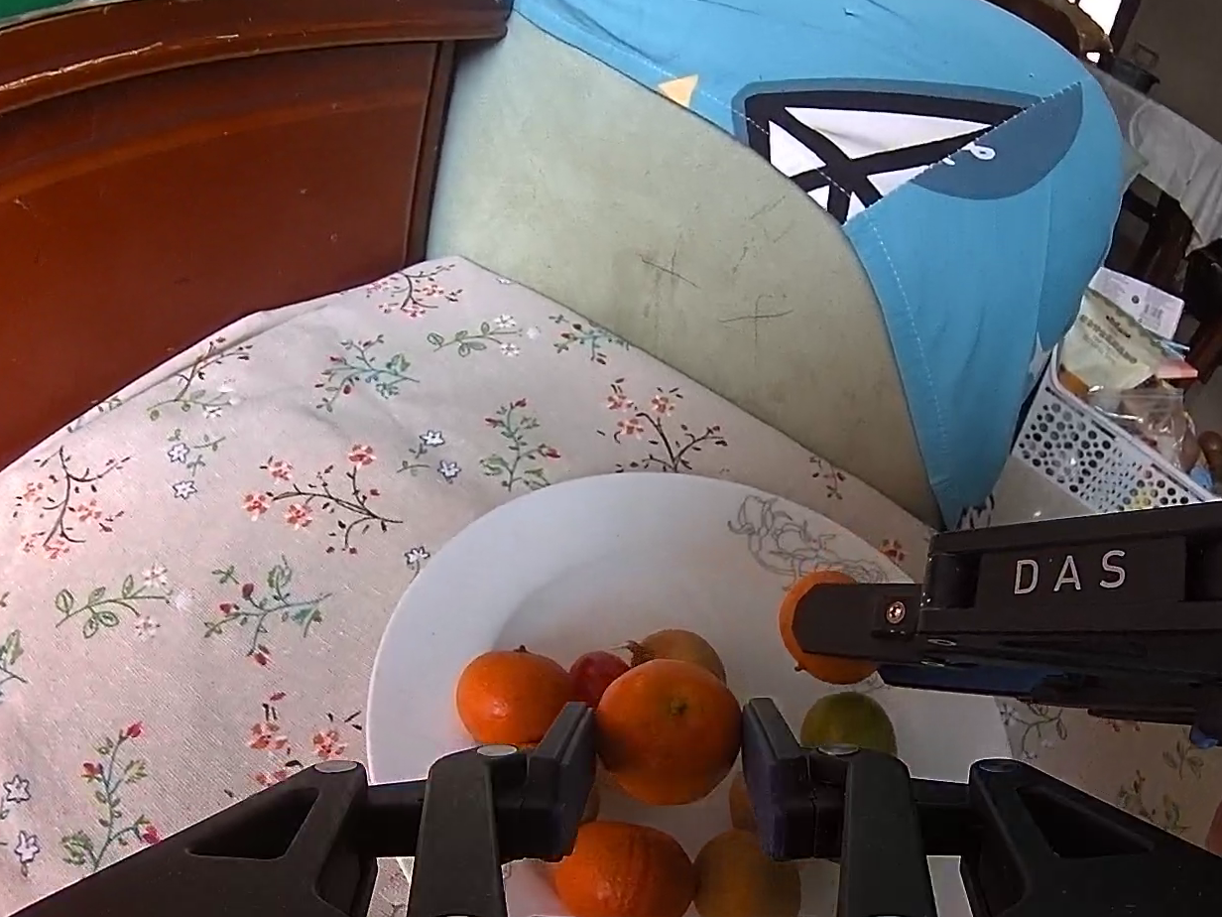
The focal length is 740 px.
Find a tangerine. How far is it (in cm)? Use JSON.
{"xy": [670, 728], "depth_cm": 14.1}
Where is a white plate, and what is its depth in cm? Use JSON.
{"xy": [593, 549], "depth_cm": 25.2}
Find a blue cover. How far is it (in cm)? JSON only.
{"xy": [773, 32], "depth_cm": 24.6}
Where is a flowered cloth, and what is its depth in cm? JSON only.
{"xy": [176, 468], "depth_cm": 23.3}
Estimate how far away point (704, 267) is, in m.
0.318
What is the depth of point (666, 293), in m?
0.334
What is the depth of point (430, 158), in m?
0.347
